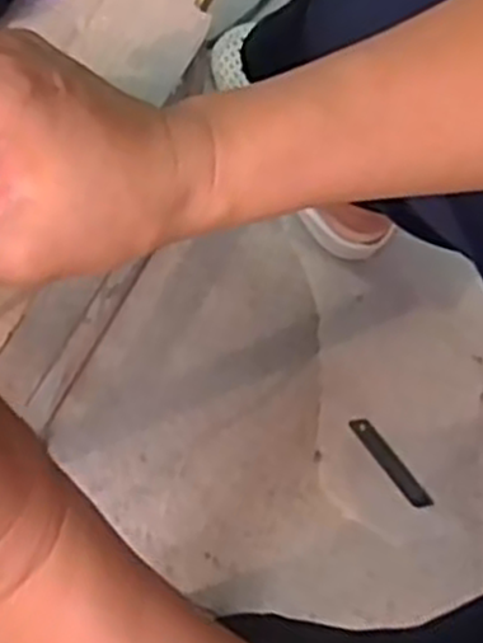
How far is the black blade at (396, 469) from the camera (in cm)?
84.5
